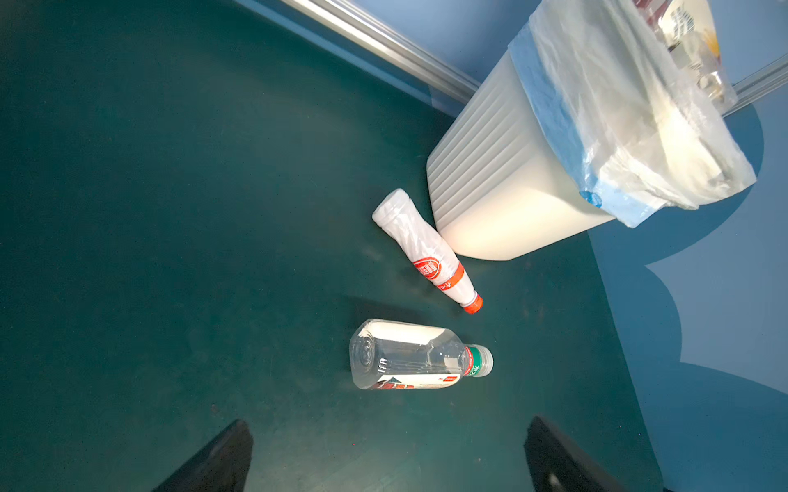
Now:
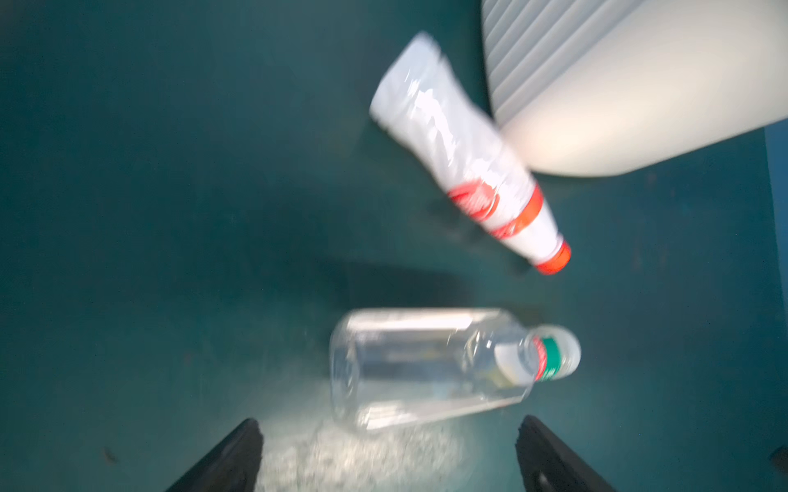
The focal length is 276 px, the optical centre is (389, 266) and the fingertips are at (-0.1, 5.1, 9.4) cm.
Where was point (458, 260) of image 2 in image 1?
[419, 304]
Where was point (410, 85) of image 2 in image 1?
[396, 210]
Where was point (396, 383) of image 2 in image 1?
[395, 362]
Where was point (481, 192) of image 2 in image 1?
[431, 263]
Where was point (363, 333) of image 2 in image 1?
[377, 332]
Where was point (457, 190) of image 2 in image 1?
[419, 261]
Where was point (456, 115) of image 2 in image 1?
[418, 225]
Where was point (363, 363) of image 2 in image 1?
[378, 349]
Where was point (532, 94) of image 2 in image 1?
[457, 214]
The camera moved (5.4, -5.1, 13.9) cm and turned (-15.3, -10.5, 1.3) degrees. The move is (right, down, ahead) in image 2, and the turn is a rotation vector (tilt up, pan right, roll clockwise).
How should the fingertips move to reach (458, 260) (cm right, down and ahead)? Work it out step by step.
Same point in image 1: (419, 304)
Lens distortion: small, but non-square pixels can throw off triangulation
Depth ~ 23.9 cm
Right of the camera = (x - centre x) * depth / focal length = (458 - 389) * 23.9 / 276 = 6.0 cm
Down from the camera = (y - centre y) * depth / focal length = (260 - 266) * 23.9 / 276 = -0.5 cm
Offset = (right, down, depth) - fingertips = (6.0, -0.5, 23.9) - (-0.1, 5.1, 9.4) = (6.1, -5.6, 14.5) cm
Between the fingers? no
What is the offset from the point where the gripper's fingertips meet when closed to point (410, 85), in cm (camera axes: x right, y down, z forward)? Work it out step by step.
Same point in image 1: (396, 210)
Lens distortion: small
Corrected for the turn = (396, 210) rotated by (15.3, 10.5, -1.3) degrees = (449, 123)
Parallax in x = 449 - 410 = 39 px
Pixels from centre = 449 - 389 = 60 px
Depth = (focal length * move right - pixels from centre * move ahead) / parallax = (276 * 5.4 - 60 * 13.9) / 39 = (1490.4 - 834) / 39 = 656.4 / 39 = 16.8 cm
Right of the camera ~ 1.3 cm
Down from the camera ~ -10.3 cm
Offset = (right, down, depth) - fingertips = (1.3, -10.3, 16.8) - (-0.1, 5.1, 9.4) = (1.4, -15.4, 7.4) cm
Between the fingers? no
